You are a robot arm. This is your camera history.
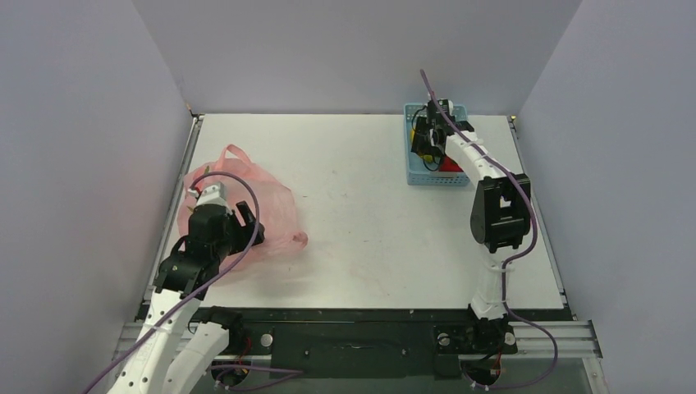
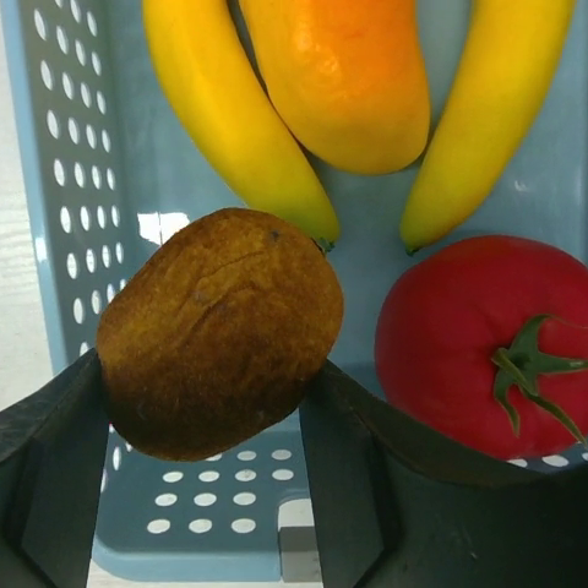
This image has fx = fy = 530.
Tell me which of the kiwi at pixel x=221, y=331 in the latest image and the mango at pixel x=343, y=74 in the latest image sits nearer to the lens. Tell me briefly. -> The kiwi is closest.
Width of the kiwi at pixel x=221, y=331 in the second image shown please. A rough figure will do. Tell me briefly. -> Approximately 63 mm.
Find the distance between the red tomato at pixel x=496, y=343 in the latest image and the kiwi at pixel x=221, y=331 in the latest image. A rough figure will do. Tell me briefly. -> approx 105 mm
